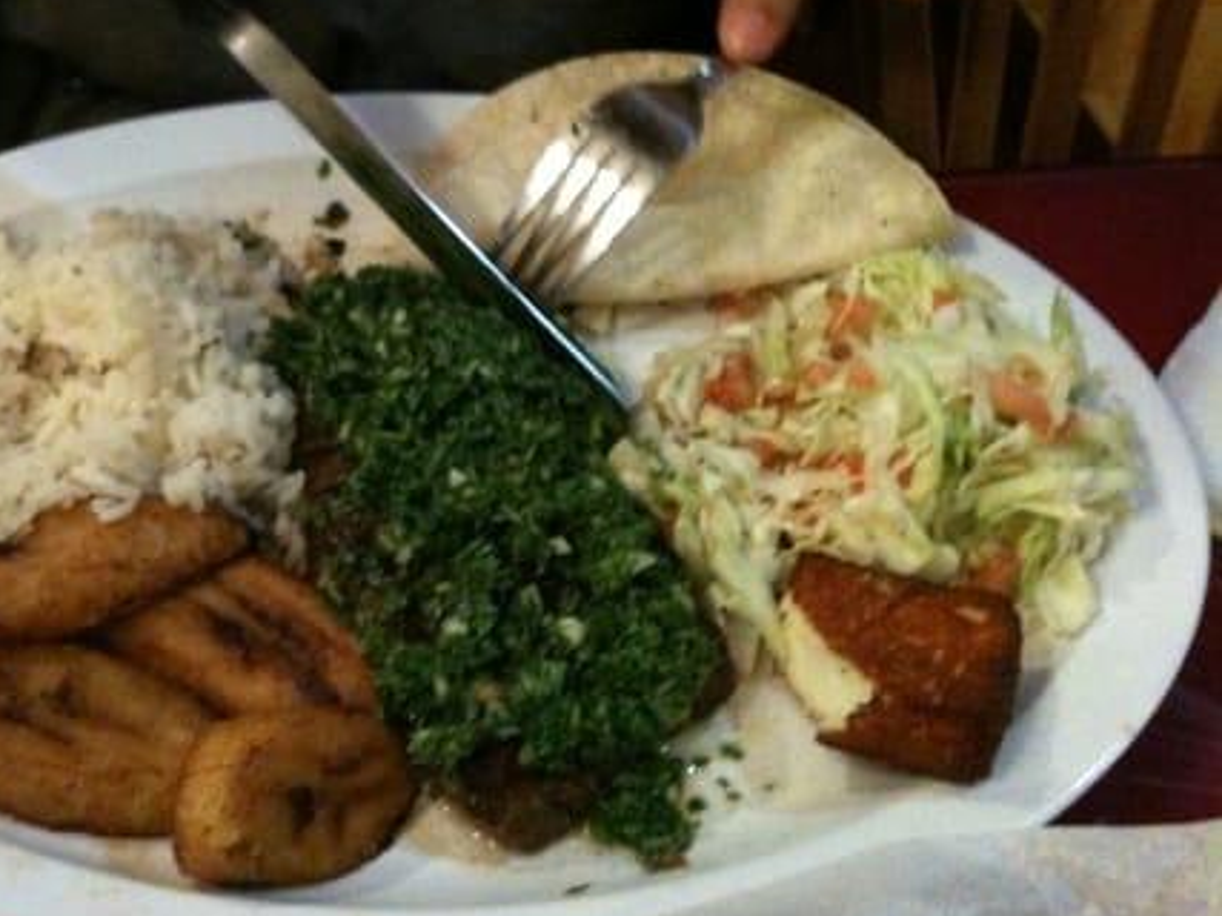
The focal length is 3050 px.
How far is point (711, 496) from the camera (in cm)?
67.6
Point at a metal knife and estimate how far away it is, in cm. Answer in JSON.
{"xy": [364, 158], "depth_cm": 70.3}
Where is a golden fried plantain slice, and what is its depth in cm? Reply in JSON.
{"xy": [72, 573], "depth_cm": 63.4}
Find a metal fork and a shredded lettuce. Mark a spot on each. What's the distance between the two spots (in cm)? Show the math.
Metal fork: pixel (599, 178), depth: about 72.9 cm
Shredded lettuce: pixel (882, 445), depth: about 68.1 cm
Offset across the image: about 8.8 cm
Depth offset = 72.9 - 68.1 = 4.8 cm
Distance = sqrt(offset across the image^2 + depth offset^2) = sqrt(8.8^2 + 4.8^2) = 10.0 cm
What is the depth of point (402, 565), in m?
0.656
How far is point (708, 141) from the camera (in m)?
0.761
